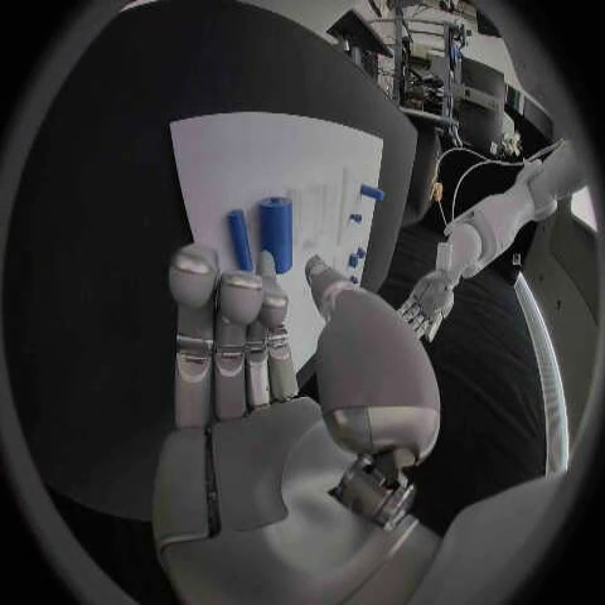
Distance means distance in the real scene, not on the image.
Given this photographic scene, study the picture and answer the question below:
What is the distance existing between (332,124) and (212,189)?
0.548 feet

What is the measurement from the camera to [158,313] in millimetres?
125

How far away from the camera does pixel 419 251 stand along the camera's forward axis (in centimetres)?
165.8

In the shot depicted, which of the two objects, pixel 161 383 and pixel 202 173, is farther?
pixel 161 383

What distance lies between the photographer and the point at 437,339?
91.9cm

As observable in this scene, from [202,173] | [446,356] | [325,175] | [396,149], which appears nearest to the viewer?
[202,173]

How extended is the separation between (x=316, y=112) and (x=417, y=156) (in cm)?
135.6

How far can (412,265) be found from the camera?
1.477 m

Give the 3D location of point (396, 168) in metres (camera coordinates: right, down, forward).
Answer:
(0.282, -0.304, 0.376)

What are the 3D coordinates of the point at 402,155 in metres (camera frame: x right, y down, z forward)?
(0.320, -0.355, 0.380)

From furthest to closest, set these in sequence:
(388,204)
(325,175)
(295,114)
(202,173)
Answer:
(388,204) > (325,175) > (295,114) > (202,173)

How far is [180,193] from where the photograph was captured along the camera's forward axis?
10.5cm

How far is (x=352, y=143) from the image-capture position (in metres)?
0.206

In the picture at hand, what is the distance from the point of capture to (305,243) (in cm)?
22.5

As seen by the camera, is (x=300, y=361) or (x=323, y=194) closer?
(x=323, y=194)

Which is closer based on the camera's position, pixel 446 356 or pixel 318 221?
pixel 318 221

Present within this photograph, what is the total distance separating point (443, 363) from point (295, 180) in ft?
3.945

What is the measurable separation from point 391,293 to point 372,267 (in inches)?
34.14

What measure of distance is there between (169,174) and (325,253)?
23.0 centimetres

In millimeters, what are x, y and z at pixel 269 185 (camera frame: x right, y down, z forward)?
(-29, -93, 153)

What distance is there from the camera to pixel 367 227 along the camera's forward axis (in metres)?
0.355

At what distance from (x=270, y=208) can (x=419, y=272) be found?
5.744ft

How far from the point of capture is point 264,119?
118 mm
